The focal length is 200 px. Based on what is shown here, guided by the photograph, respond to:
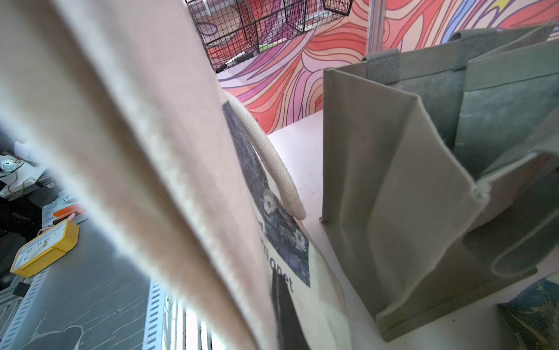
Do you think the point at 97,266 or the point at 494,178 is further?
the point at 97,266

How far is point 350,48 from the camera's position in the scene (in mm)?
684

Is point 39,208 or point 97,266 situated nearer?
point 97,266

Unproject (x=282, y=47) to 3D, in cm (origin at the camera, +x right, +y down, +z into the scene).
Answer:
(3.9, -37.3, 61.6)

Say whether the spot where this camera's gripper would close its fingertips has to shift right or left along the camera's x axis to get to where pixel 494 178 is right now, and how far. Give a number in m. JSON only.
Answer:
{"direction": "right", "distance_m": 0.107}

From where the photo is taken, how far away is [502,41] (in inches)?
9.09

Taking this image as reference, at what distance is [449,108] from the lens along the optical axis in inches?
10.93

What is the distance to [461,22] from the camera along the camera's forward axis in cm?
46.6

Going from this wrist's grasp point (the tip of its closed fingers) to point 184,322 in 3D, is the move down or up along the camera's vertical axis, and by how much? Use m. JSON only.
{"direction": "down", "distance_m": 0.215}

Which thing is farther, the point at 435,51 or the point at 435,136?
the point at 435,51

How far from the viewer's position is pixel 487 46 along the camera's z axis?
9.29 inches

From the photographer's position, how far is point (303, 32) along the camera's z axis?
0.491 meters

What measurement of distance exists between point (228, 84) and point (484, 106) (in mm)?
588

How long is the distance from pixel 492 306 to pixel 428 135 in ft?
1.104

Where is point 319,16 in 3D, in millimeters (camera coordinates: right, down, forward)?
(129, -387, 512)

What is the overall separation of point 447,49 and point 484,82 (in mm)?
57

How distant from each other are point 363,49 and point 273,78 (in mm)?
344

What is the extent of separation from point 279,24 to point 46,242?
92.1cm

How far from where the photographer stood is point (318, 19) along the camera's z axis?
50.1cm

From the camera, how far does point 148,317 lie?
40.2 cm

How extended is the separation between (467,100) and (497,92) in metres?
0.024

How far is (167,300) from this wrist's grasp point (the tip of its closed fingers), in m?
0.429

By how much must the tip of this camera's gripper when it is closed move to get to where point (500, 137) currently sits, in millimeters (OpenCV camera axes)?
(274, -92, 137)

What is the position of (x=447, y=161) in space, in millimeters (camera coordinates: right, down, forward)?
(100, -7, 110)

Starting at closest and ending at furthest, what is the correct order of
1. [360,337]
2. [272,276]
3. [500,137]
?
1. [272,276]
2. [500,137]
3. [360,337]

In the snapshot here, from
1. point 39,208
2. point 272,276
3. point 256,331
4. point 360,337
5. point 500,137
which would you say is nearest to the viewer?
point 256,331

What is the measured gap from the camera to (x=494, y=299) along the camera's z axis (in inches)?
11.33
